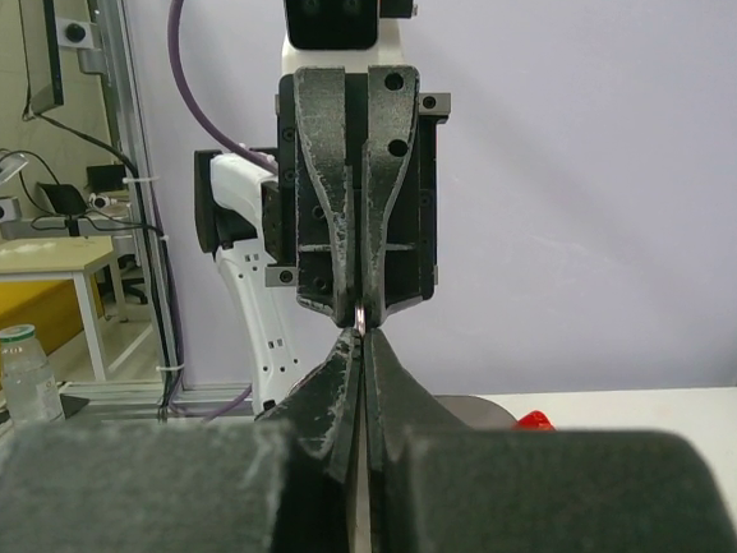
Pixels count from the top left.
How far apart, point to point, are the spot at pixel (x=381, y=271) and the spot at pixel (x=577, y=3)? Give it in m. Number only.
0.732

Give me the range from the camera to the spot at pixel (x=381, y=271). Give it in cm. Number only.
15.3

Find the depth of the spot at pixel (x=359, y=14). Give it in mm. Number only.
224

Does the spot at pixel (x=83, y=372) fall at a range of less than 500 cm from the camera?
Yes.

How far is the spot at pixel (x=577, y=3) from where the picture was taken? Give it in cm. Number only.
70.1

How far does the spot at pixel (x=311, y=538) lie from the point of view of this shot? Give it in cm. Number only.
4.5

